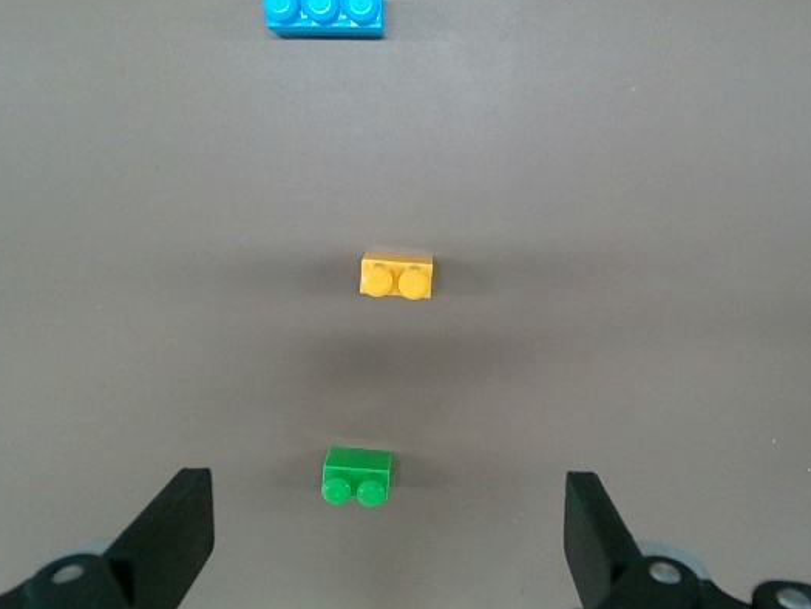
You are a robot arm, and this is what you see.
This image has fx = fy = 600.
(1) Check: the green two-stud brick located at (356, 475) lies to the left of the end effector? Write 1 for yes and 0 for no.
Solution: 1
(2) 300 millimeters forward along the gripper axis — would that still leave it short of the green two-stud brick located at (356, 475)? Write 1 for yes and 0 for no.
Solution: 1
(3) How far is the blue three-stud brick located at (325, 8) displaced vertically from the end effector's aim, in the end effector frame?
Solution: up by 233 millimeters
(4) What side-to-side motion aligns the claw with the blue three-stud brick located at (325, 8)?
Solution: left by 73 millimeters
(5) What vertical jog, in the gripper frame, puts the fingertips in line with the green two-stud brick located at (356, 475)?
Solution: down by 176 millimeters
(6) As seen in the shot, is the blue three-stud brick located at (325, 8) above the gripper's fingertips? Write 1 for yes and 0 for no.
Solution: 1
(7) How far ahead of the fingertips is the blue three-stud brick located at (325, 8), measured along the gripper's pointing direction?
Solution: 332 millimeters
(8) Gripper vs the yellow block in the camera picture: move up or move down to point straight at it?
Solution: up
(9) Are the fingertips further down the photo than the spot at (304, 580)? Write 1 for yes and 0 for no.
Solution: 0
